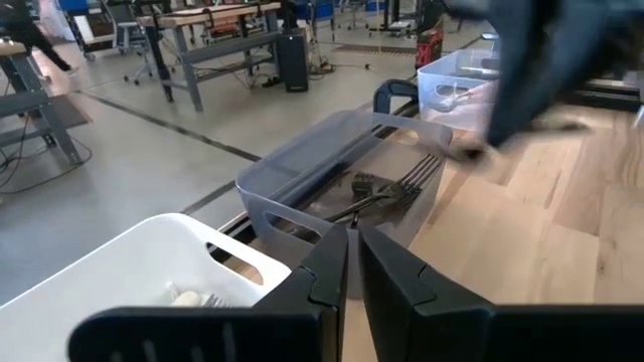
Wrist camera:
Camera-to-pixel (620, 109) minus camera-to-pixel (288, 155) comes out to 20.5 centimeters.
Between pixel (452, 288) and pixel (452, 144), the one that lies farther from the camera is pixel (452, 144).
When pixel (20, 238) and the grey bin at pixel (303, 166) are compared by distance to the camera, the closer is the grey bin at pixel (303, 166).
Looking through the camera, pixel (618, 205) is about 34.0 centimeters away.
